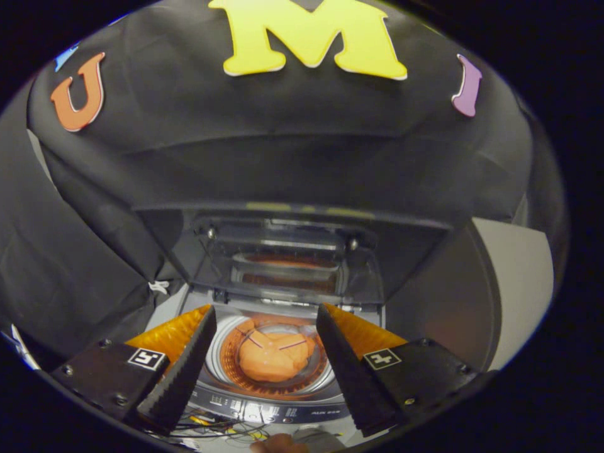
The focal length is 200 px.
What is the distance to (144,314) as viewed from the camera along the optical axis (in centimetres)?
80.2

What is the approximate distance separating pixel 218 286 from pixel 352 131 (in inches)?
18.37

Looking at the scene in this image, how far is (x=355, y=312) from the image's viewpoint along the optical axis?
1.040 feet

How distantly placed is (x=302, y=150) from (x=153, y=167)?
1.412 feet

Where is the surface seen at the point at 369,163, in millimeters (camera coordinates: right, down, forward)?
(184, -188, 493)

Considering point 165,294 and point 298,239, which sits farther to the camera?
point 165,294

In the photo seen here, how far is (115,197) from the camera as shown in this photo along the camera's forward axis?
0.513m

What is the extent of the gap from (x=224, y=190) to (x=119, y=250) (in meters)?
0.671

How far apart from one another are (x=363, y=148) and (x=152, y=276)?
1.209 metres

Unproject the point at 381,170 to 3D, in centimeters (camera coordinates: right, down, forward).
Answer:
(22.5, -17.4, 51.1)

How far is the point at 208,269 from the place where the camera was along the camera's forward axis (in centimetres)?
26.3

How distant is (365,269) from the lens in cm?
23.8

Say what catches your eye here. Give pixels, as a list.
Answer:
- clear lid (289, 265)
- orange clothes (274, 355)
- washing machine (270, 412)

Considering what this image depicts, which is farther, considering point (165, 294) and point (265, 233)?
point (165, 294)

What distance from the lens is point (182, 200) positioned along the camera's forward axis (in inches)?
22.55

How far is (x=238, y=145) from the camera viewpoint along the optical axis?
0.434 metres

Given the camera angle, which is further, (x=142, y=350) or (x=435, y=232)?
(x=435, y=232)

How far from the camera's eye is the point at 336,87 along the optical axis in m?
0.316
